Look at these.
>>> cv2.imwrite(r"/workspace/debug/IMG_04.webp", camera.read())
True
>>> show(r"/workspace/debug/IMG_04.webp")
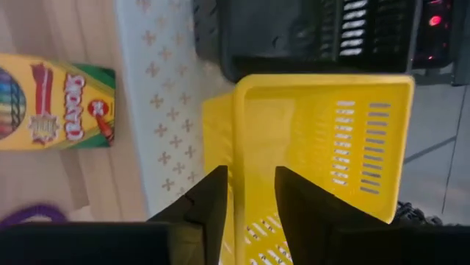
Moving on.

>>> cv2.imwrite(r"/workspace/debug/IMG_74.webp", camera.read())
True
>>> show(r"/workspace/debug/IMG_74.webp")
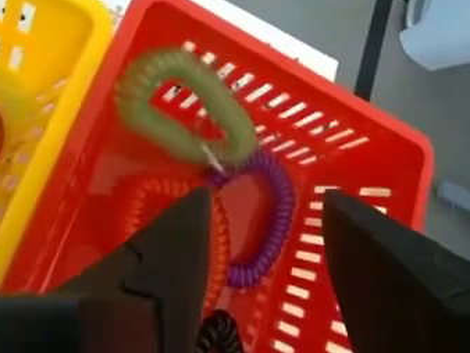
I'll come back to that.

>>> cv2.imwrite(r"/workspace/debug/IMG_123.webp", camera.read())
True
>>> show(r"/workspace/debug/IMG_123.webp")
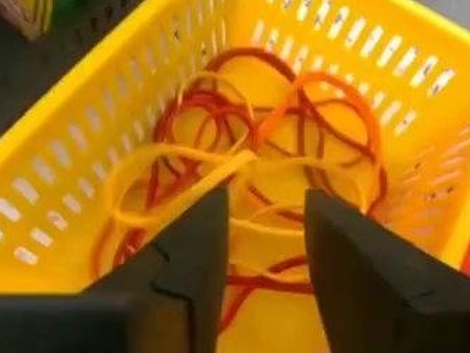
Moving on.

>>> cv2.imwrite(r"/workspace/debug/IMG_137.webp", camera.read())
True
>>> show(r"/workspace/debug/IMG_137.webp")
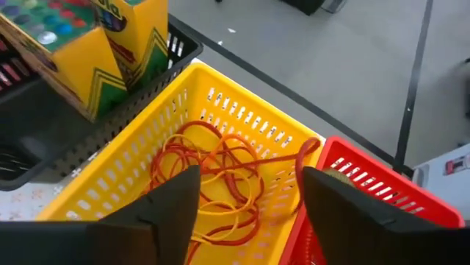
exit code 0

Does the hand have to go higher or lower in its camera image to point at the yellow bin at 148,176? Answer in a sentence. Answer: For the jaws to point directly at the yellow bin at 148,176, the camera frame direction is down.
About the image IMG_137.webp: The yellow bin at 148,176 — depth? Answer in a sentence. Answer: The camera sees the yellow bin at 148,176 at a depth of 17.7 centimeters.
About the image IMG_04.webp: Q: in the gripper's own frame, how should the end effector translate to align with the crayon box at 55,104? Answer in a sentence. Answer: The alignment correction needed for the crayon box at 55,104 in the gripper's frame is 15.1 centimeters left and 1.2 centimeters up.
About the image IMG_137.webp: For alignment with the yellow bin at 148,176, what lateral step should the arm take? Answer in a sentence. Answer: The arm's lateral step to align the jaws with the yellow bin at 148,176 is 7.4 centimeters left.
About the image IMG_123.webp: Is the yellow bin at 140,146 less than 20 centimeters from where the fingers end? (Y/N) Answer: Y.
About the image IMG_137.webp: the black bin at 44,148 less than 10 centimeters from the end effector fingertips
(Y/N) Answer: N.
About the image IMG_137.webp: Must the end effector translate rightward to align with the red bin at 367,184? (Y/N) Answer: Y.
